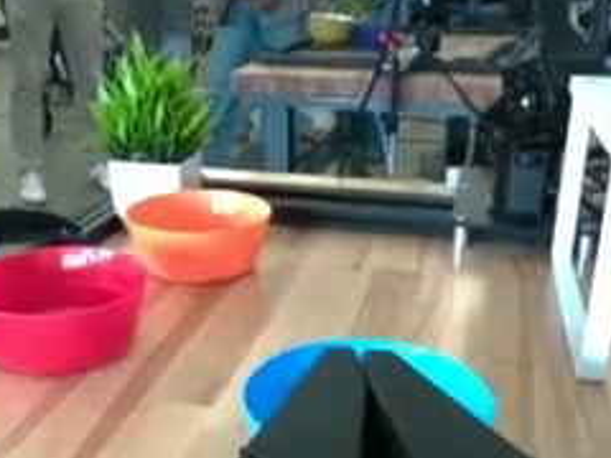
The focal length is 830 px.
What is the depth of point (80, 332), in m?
0.504
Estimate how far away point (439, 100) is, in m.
1.774
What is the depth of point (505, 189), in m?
0.755
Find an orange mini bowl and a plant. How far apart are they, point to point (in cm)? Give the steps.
Orange mini bowl: pixel (184, 248), depth ≈ 64.4 cm
Plant: pixel (151, 113), depth ≈ 73.8 cm
Offset across the image ≈ 12.8 cm
Depth offset = 73.8 - 64.4 = 9.4 cm
Distance = √(offset across the image² + depth offset²) = √(12.8² + 9.4²) = 15.9 cm
